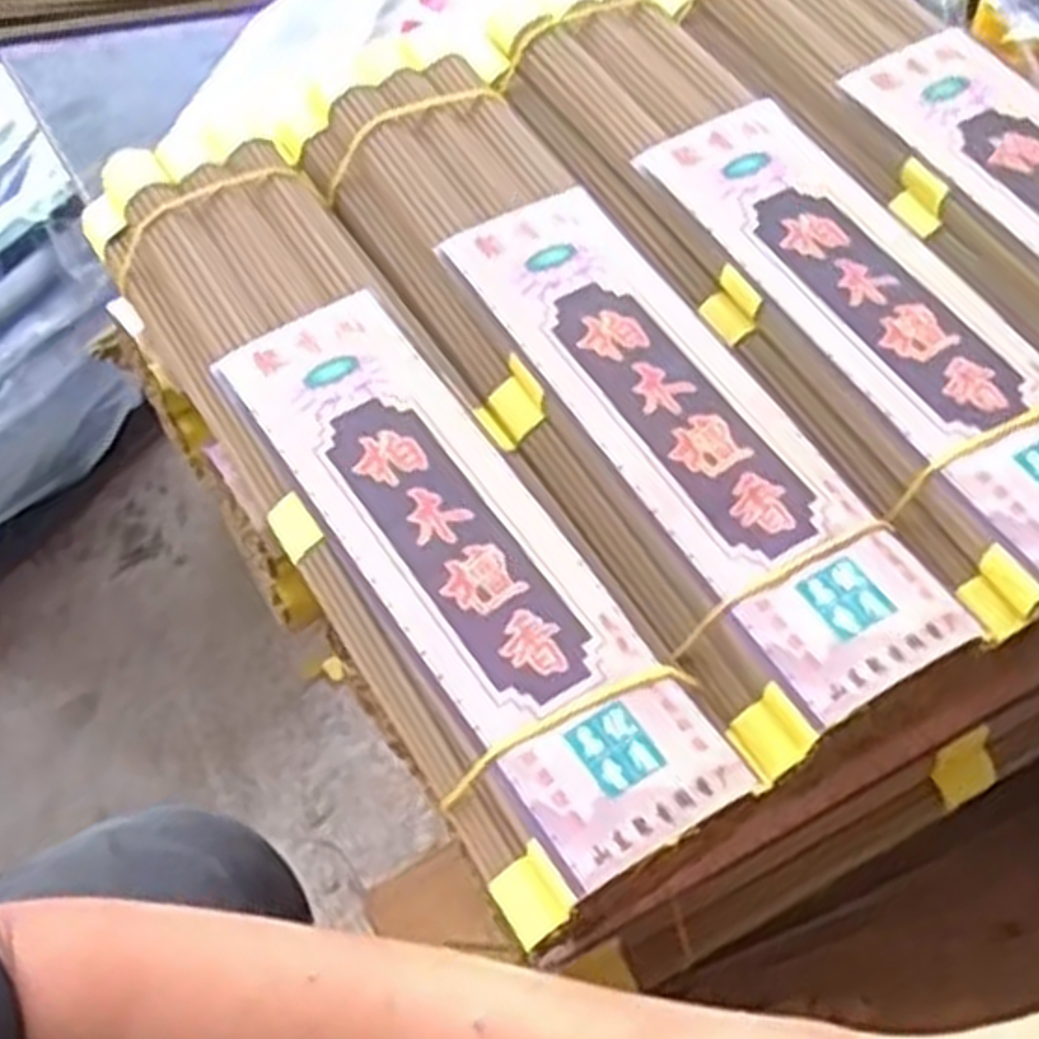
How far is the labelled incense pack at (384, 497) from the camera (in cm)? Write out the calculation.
Edge pixels: (141, 171), (637, 868)
Physical size: about 28.0 cm
Size in pixels = sqrt((637 - 141)^2 + (868 - 171)^2) = 855 px
Focal length: about 1370 px
Depth = focal length * physical size / size in pixels = 1370 * 28.0 / 855 = 44.9 cm
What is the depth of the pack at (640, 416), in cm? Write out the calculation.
Edge pixels: (366, 57), (864, 708)
Physical size: about 28.5 cm
Size in pixels = sqrt((864 - 366)^2 + (708 - 57)^2) = 820 px
Depth = focal length * physical size / size in pixels = 1370 * 28.5 / 820 = 47.6 cm
